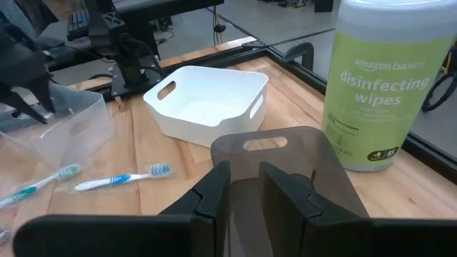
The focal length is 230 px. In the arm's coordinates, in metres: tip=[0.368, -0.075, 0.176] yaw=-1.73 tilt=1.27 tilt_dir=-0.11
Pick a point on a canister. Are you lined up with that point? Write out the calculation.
Canister: pixel (385, 78)
Going straight down, the gripper lands: below the image
Offset right in the image ≈ 0.144 m
Offset up in the image ≈ 0.140 m
Image right, in the arm's axes = (cos(yaw), sin(yaw)) = (cos(-1.73), sin(-1.73)) = (-0.159, -0.987)
Image up, in the arm's axes = (-sin(yaw), cos(yaw)) = (0.987, -0.159)
Move = offset right * image right + offset up * image up = 0.144 * (-0.159, -0.987) + 0.140 * (0.987, -0.159) = (0.115, -0.164) m
Target = tip + move = (0.368, -0.075) + (0.115, -0.164) = (0.483, -0.239) m
Distance to move = sqrt(0.115^2 + (-0.164)^2) = 0.200 m
Lined up (within 0.02 m)? 0.200 >= 0.02, so no
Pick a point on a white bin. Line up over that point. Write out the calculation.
White bin: pixel (207, 103)
Going straight down, the gripper lands: below the image
Offset right in the image ≈ -0.079 m
Offset up in the image ≈ 0.350 m
Image right, in the arm's axes = (cos(yaw), sin(yaw)) = (cos(-1.73), sin(-1.73)) = (-0.159, -0.987)
Image up, in the arm's axes = (-sin(yaw), cos(yaw)) = (0.987, -0.159)
Move = offset right * image right + offset up * image up = -0.079 * (-0.159, -0.987) + 0.350 * (0.987, -0.159) = (0.358, 0.022) m
Target = tip + move = (0.368, -0.075) + (0.358, 0.022) = (0.726, -0.053) m
Distance to move = sqrt(0.358^2 + 0.022^2) = 0.359 m
Already lined up (within 0.02 m)? 0.359 >= 0.02, so no
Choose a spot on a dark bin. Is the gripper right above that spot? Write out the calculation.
Dark bin: pixel (285, 160)
Going straight down, the gripper lands: below the image
Offset right in the image ≈ 0.048 m
Offset up in the image ≈ 0.150 m
Image right, in the arm's axes = (cos(yaw), sin(yaw)) = (cos(-1.73), sin(-1.73)) = (-0.159, -0.987)
Image up, in the arm's axes = (-sin(yaw), cos(yaw)) = (0.987, -0.159)
Move = offset right * image right + offset up * image up = 0.048 * (-0.159, -0.987) + 0.150 * (0.987, -0.159) = (0.140, -0.071) m
Target = tip + move = (0.368, -0.075) + (0.140, -0.071) = (0.508, -0.146) m
Distance to move = sqrt(0.140^2 + (-0.071)^2) = 0.157 m
Lined up (within 0.02 m)? 0.157 >= 0.02, so no
